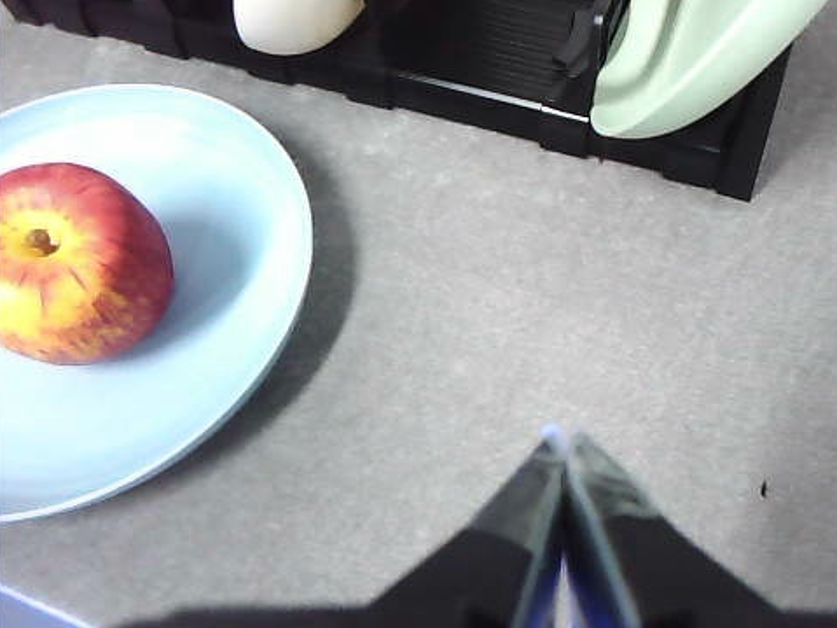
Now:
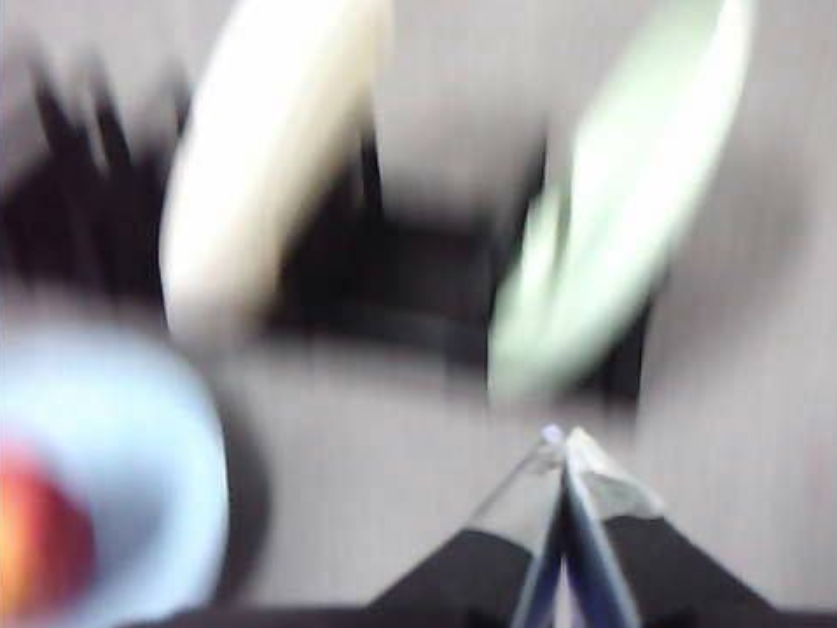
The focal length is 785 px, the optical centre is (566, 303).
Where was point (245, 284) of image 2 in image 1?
[324, 14]
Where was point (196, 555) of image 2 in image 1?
[282, 306]
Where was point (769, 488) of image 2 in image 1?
out of view
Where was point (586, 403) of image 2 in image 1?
[697, 172]
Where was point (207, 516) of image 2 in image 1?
[292, 268]
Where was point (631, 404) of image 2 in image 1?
[748, 185]
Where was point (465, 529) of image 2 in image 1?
on the gripper
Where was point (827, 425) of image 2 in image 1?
out of view
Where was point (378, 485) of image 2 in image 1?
[467, 251]
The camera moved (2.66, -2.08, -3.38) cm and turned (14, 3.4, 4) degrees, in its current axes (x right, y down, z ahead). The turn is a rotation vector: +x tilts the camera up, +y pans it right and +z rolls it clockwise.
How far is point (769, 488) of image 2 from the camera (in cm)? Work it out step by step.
In image 1: out of view, so can't triangulate
Estimated depth ~ 36.9 cm
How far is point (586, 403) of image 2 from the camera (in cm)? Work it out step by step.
In image 1: (697, 172)
Lens distortion: small
Corrected for the turn = (697, 172) rotated by (-14, -3.4, -4) degrees = (645, 358)
Parallax in x = 645 - 586 = 59 px
Pixels from centre = 645 - 566 = 79 px
Depth = (focal length * move right - pixels from centre * move ahead) / parallax = (785 * 2.66 - 79 * (-3.38)) / 59 = (2088.1 - (-267.02)) / 59 = 2355.12 / 59 = 39.9 cm
